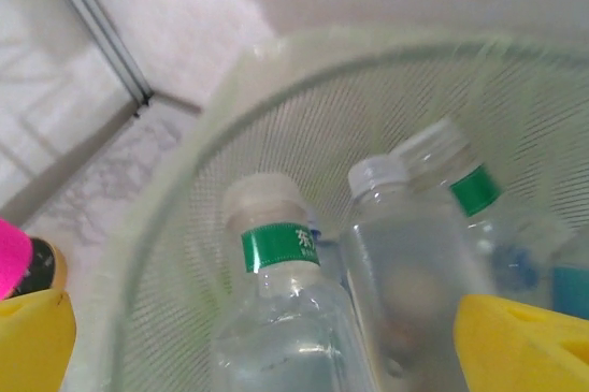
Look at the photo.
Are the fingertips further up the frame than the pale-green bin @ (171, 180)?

No.

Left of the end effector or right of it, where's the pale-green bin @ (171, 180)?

Left.

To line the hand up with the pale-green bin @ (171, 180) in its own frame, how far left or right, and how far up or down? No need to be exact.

Left by 43 mm / down by 21 mm.

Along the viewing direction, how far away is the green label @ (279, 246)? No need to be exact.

~181 mm.

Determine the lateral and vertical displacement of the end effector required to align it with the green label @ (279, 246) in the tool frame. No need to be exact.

Right by 6 mm / down by 41 mm.

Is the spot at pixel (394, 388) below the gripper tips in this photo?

Yes.

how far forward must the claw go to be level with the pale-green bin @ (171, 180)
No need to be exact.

~100 mm.

